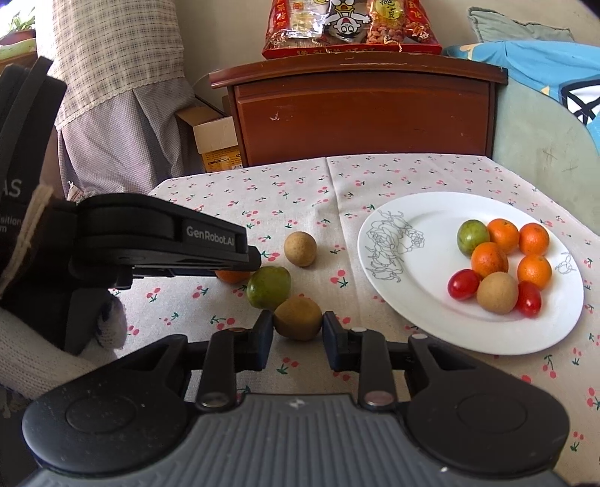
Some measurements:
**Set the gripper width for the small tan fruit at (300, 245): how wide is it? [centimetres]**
2.6 centimetres

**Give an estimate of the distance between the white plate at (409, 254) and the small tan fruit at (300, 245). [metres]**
0.087 metres

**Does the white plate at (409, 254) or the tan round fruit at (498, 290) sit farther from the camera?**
the white plate

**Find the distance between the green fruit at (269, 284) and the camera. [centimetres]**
18.4 centimetres

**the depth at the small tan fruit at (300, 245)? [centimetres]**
21.5 centimetres

